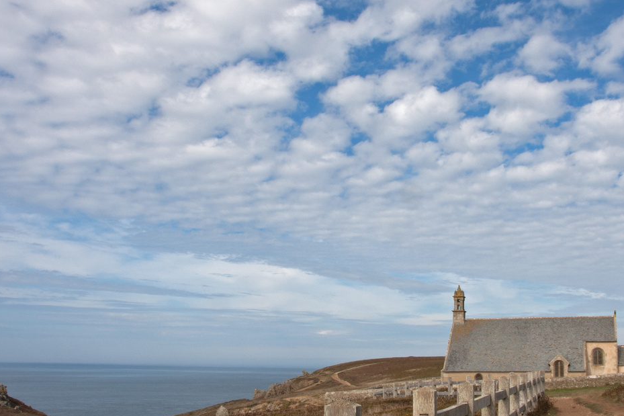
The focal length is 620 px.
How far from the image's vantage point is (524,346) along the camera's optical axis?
5331 centimetres

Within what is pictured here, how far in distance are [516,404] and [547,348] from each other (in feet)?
141

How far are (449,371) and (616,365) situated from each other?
14.6 meters

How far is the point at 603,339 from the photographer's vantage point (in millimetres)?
50713

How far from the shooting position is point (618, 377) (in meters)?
40.8

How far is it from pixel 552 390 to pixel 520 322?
21381 mm

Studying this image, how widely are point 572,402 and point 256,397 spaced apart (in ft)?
159

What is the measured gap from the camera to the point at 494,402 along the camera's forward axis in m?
10.5

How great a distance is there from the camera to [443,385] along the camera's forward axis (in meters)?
42.0

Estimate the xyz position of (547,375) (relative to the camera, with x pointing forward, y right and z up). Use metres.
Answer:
(48.95, 19.83, -14.16)

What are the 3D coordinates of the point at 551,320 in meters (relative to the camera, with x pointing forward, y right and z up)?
(54.66, 22.40, -10.56)

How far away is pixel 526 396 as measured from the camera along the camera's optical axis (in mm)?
15733

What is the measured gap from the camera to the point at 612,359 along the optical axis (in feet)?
164

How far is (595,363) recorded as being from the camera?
166 ft

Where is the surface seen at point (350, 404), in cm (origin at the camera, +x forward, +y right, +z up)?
(454, 29, -149)

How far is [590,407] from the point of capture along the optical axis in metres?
20.8
